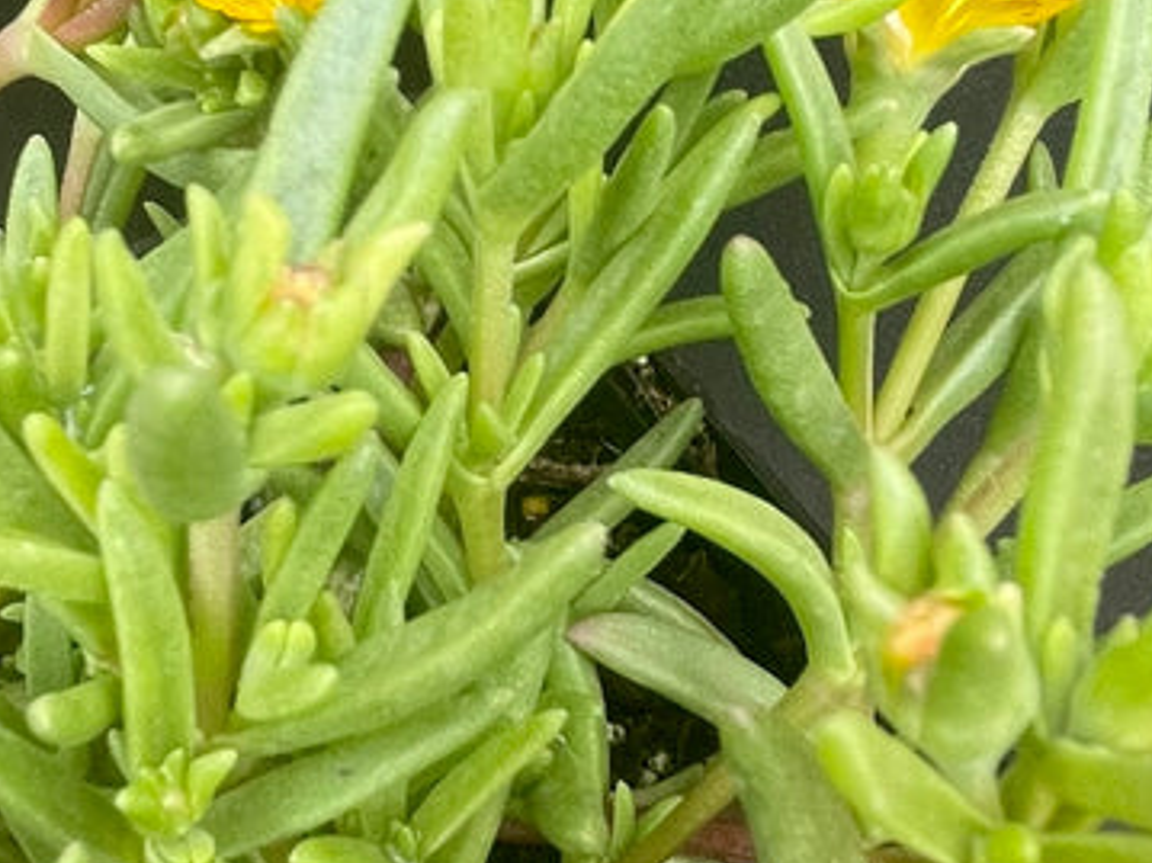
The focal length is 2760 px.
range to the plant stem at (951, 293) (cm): 22.5
